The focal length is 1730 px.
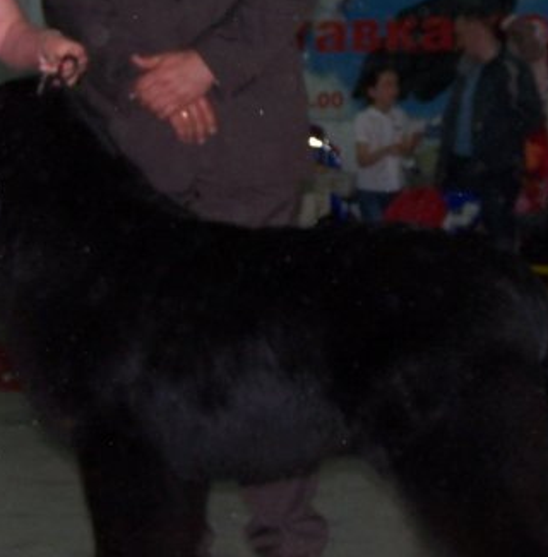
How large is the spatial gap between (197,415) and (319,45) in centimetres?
964

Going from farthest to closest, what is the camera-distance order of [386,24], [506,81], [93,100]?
[386,24]
[506,81]
[93,100]

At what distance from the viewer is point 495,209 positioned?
31.3 ft

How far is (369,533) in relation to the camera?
4.33m

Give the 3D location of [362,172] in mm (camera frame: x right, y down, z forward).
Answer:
(578, -696, 11333)

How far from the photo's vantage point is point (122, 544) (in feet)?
10.2

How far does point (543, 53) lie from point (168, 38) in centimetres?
837

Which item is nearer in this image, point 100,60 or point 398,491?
point 398,491

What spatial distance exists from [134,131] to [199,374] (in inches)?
30.7

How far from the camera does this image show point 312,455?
9.94 ft

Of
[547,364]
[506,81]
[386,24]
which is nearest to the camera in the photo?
[547,364]

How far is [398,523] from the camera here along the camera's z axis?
4.43 metres

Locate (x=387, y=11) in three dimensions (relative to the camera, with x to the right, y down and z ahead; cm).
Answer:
(81, -190, 1226)

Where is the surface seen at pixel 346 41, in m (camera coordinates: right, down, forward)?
(0.52, -1.70, 12.38)

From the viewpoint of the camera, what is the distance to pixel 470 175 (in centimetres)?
952

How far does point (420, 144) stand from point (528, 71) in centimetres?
266

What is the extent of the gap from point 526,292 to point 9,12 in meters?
1.29

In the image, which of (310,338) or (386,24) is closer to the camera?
(310,338)

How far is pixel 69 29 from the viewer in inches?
143

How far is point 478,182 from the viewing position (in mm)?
9478

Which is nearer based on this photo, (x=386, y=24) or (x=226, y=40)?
(x=226, y=40)

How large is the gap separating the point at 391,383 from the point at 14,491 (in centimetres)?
223

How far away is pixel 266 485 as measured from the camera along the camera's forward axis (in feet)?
12.2
